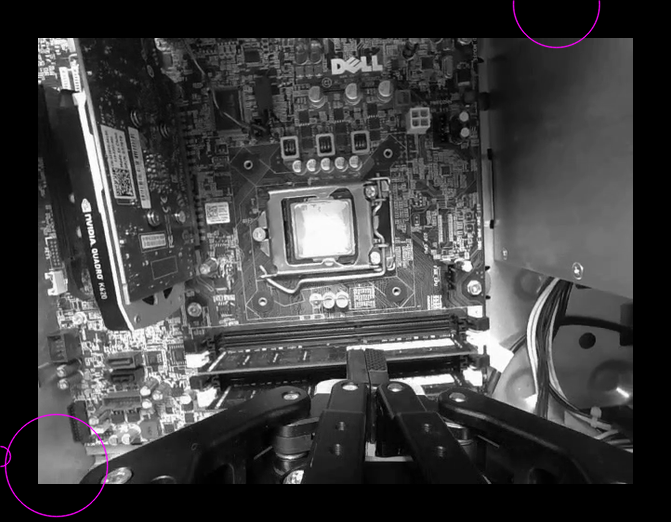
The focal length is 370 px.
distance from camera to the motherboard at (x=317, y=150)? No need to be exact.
Roughly 190 millimeters from the viewpoint.

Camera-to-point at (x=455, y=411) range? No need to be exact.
It's about 107 millimeters away.

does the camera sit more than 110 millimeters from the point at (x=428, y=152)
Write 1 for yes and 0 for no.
1

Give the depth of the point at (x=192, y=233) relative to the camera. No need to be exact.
About 192 millimeters.

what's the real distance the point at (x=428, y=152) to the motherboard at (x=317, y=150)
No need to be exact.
Roughly 59 millimeters in a straight line.

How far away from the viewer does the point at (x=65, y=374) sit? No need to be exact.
Estimated at 202 millimeters.

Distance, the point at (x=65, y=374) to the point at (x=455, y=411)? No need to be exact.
roughly 209 millimeters

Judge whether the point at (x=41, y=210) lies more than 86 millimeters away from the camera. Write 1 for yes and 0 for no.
1

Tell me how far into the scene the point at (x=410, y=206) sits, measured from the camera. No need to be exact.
Around 200 millimeters.

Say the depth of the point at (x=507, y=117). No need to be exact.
Somewhere near 183 millimeters.

